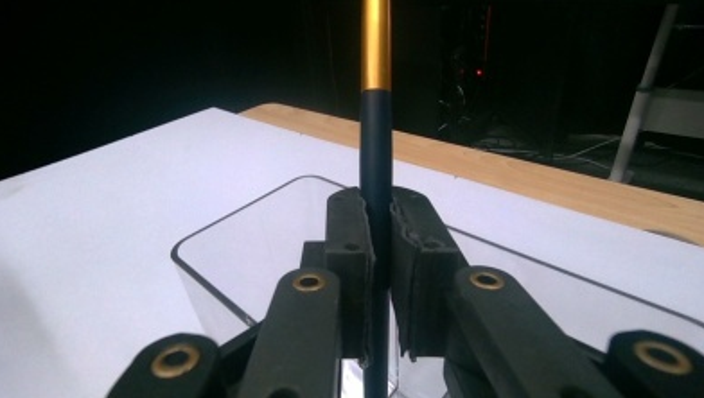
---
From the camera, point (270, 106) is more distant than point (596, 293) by 52.1 centimetres.
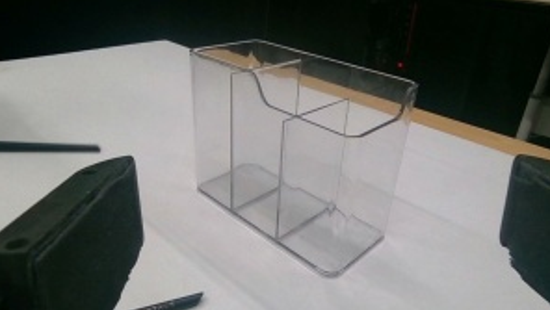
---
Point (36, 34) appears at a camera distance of 108.6 centimetres.
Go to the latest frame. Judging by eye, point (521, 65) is 179.5 centimetres from the camera.
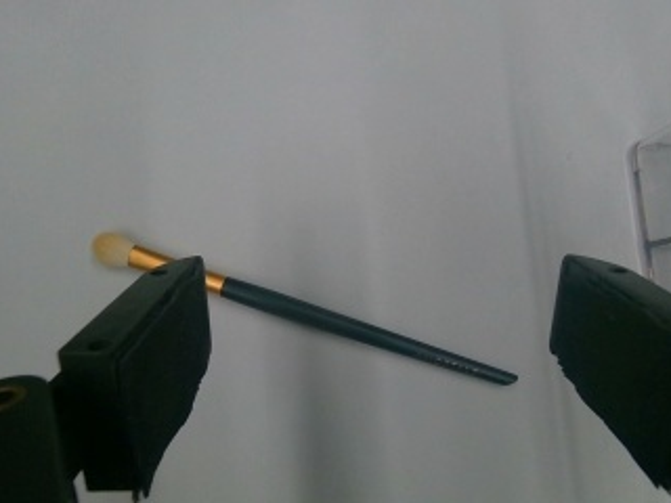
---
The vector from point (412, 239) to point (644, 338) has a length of 10.6 centimetres.
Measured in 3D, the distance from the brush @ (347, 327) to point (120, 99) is 12.2 centimetres.
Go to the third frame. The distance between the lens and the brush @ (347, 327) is 16.2 centimetres.
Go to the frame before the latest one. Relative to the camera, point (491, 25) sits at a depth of 150.1 centimetres.
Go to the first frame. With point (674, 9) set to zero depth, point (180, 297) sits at -87.5 centimetres.
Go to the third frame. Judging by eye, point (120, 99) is 17.4 centimetres from the camera.
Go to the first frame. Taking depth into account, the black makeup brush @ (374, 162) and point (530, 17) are 175.4 centimetres apart.
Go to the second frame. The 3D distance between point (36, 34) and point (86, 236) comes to 123.5 centimetres.
